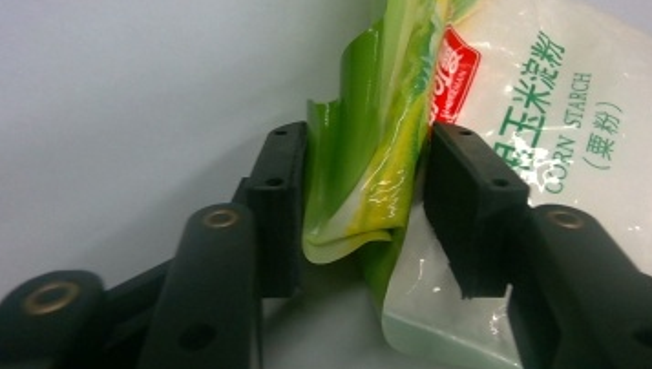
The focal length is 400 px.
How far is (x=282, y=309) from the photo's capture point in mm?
98

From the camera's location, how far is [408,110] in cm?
8.8

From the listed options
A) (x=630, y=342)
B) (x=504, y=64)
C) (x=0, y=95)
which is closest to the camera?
(x=630, y=342)

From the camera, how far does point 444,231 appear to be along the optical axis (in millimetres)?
86

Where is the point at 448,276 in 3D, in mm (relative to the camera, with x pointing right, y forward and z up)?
(28, 89, -21)

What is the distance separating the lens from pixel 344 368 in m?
0.095

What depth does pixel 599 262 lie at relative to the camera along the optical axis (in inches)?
2.34

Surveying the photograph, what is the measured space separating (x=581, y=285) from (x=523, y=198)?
0.064ft

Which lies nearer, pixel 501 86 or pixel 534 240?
pixel 534 240

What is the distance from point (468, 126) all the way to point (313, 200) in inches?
1.76

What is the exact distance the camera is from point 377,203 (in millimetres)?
84

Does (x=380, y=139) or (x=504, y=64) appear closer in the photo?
(x=380, y=139)

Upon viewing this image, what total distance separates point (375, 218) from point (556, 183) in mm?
53

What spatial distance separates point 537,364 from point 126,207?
90mm

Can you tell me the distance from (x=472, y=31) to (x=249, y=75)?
70mm

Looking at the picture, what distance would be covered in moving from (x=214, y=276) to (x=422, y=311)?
0.047m

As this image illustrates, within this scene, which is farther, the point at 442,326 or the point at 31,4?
the point at 31,4

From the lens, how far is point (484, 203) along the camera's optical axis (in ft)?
0.233

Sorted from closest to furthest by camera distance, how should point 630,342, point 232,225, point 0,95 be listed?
1. point 630,342
2. point 232,225
3. point 0,95

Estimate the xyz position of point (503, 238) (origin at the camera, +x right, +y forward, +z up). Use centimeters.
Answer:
(3.4, 7.4, -1.0)

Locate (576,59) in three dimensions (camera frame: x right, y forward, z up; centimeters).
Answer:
(8.2, 12.5, 4.1)

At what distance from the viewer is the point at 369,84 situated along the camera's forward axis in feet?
0.294

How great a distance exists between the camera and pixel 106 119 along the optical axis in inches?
3.95
